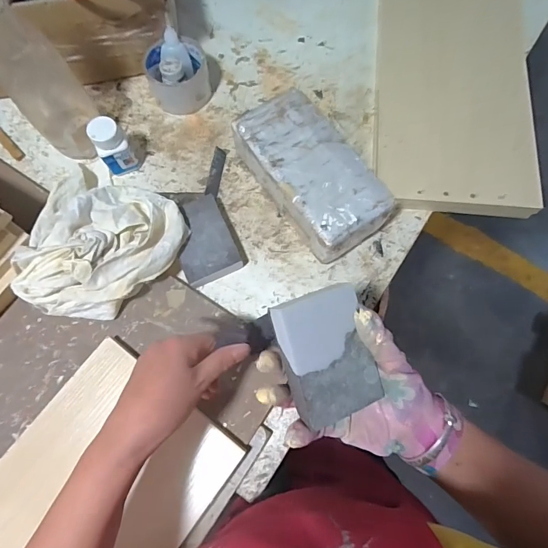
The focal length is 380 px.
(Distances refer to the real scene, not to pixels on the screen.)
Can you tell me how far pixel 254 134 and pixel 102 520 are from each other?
404mm

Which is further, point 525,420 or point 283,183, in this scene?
point 525,420

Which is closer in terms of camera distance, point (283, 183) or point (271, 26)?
point (283, 183)

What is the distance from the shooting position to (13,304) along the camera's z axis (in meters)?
0.451

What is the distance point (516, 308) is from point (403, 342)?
40.5cm

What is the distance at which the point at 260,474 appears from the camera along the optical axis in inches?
16.16

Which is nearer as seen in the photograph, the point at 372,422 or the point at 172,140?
the point at 372,422

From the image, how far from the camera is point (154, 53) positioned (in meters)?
0.525

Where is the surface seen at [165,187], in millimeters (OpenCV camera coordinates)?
(-147, -118, 518)

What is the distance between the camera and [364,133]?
1.745 ft

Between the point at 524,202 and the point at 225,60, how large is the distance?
46.4 cm

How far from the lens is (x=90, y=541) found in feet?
0.817

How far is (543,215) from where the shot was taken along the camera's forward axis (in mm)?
1628

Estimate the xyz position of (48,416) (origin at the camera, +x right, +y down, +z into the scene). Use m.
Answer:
(-0.238, 0.150, 0.401)

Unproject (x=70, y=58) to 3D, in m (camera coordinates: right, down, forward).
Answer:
(-0.268, -0.283, 0.500)

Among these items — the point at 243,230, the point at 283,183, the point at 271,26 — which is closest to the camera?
the point at 283,183

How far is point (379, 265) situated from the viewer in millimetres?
476

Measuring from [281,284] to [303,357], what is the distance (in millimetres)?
190

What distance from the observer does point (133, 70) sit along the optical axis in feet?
1.846

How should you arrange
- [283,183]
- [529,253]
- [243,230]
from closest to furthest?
[283,183], [243,230], [529,253]

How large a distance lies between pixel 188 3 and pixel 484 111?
0.492m

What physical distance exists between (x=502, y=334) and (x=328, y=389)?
1.247 m

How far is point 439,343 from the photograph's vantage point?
4.662 ft
